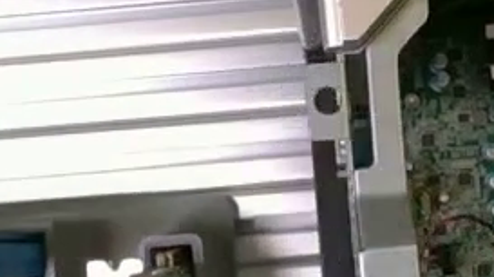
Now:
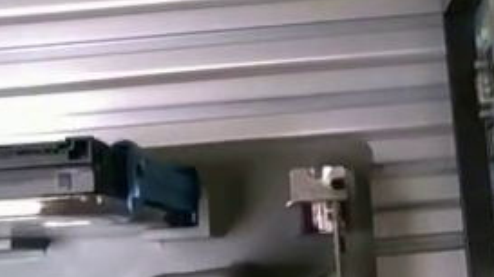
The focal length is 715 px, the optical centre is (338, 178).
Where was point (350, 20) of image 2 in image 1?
[218, 73]
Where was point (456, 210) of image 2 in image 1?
[318, 270]
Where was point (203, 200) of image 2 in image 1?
[50, 265]
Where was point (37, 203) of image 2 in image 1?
out of view
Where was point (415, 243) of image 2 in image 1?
out of view
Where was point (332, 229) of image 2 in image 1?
out of view
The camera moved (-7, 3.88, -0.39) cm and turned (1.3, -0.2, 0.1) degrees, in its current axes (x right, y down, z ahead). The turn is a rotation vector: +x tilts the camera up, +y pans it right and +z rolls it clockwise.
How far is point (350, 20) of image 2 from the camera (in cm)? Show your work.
In image 1: (218, 73)
Lens distortion: small
With the camera's turn undone = (218, 73) rotated by (-1.3, 0.2, -0.1) degrees = (221, 90)
Shift in x = 221 - 350 = -129 px
Pixels from centre = 221 - 338 = -117 px
Depth = (focal length * move right - pixels from centre * move ahead) / shift = (715 * (-7) - (-117) * (-0.39)) / (-129) = (-5005 - 45.63) / (-129) = -5050.63 / (-129) = 39.2 cm
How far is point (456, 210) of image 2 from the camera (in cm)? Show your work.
In image 1: (318, 270)
Lens distortion: small
With the camera's turn undone = (318, 270) rotated by (-1.3, 0.2, -0.1) degrees = (321, 287)
Shift in x = 321 - 456 = -135 px
Pixels from centre = 321 - 338 = -17 px
Depth = (focal length * move right - pixels from centre * move ahead) / shift = (715 * (-7) - (-17) * (-0.39)) / (-135) = (-5005 - 6.63) / (-135) = -5011.63 / (-135) = 37.1 cm
